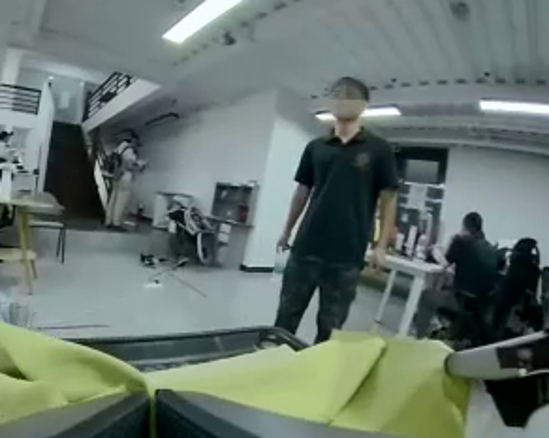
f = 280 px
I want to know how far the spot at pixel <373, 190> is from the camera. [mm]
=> ~1432 mm
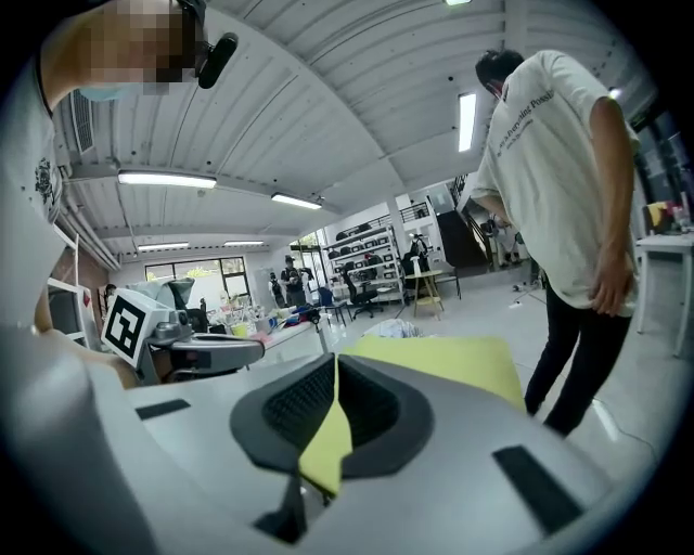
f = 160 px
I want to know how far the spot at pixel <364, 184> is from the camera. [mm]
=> ~3295 mm
